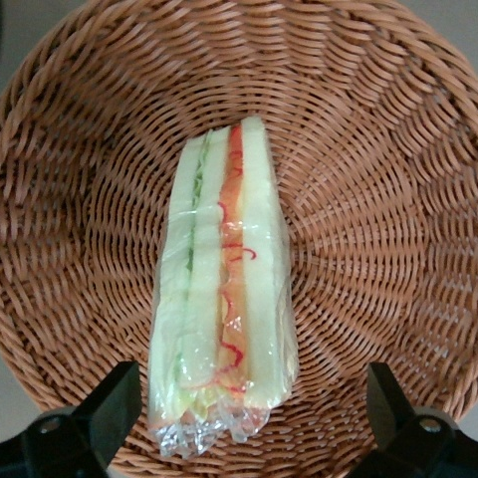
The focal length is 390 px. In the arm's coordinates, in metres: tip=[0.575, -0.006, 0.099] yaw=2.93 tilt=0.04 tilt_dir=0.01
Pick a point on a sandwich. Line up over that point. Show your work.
Sandwich: pixel (221, 300)
Going straight down, the gripper lands at: (256, 367)
Offset right in the image ~ -0.013 m
Offset up in the image ~ 0.031 m
Image right, in the arm's axes = (cos(yaw), sin(yaw)) = (cos(2.93), sin(2.93)) = (-0.978, 0.210)
Image up, in the arm's axes = (-sin(yaw), cos(yaw)) = (-0.210, -0.978)
Move = offset right * image right + offset up * image up = -0.013 * (-0.978, 0.210) + 0.031 * (-0.210, -0.978) = (0.006, -0.033) m
Goal = tip + move = (0.575, -0.006) + (0.006, -0.033) = (0.581, -0.039) m
Length of the move = sqrt(0.006**2 + (-0.033)**2) = 0.034 m
Lined up before moving (within 0.02 m)? 0.034 >= 0.02, so no
